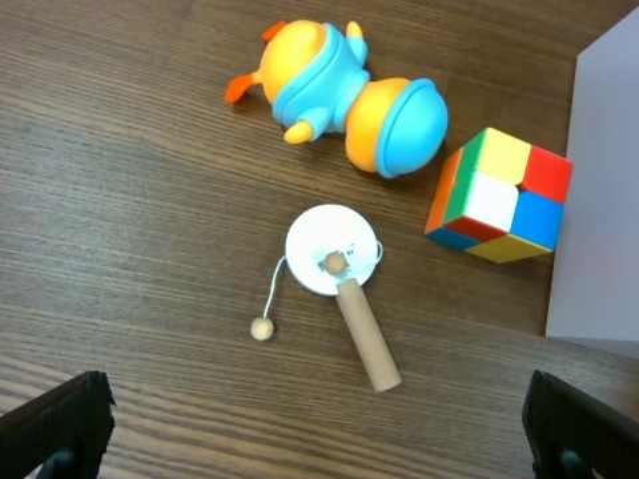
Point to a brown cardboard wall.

no brown cardboard wall in this image

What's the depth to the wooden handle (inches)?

~8.7 inches

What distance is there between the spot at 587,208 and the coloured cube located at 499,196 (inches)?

~3.3 inches

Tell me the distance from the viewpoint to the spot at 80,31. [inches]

~9.8 inches

